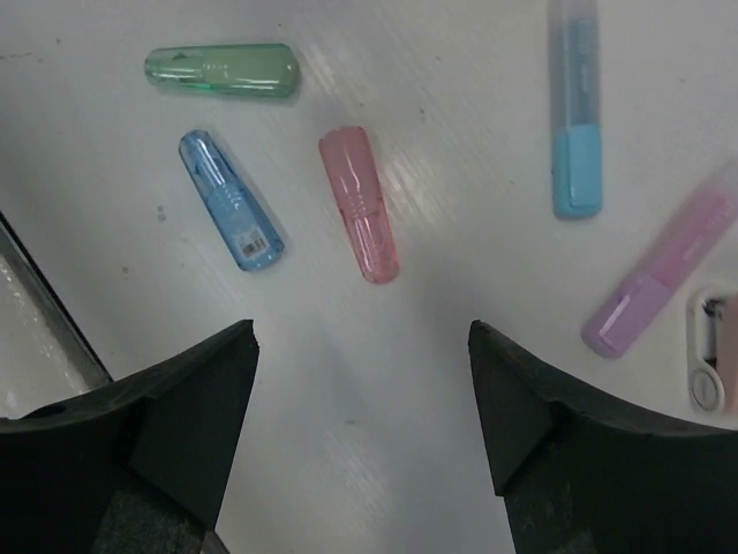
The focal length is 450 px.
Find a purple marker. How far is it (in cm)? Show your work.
Position in the image: (662, 275)
Edge pixels: (652, 246), (688, 275)
Span in the image = √((688 - 652)² + (275 - 246)²) = 46 px
True span ≈ 2.3 cm
Depth = focal length × true span / span in the image = 450 × 2.3 / 46 = 22.5 cm
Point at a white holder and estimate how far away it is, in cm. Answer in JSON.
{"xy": [713, 353], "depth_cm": 23.2}
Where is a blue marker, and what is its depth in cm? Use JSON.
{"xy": [575, 109], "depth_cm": 23.0}
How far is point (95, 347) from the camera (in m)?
0.269
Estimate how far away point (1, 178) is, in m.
0.269
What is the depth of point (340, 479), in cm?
26.2
